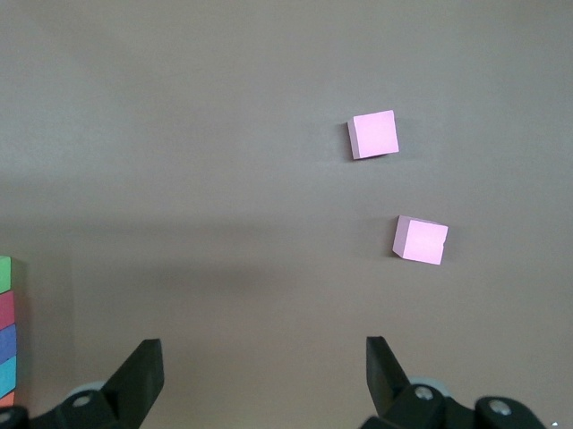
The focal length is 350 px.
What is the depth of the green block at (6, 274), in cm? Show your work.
Physical span: about 6.1 cm
Opposite edges: (6, 256), (6, 291)
Span in pixels = 291 - 256 = 35 px
Depth = focal length * physical span / span in pixels = 350 * 6.1 / 35 = 61.0 cm
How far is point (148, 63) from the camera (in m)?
0.565
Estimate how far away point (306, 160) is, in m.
0.579
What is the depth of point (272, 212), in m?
0.590
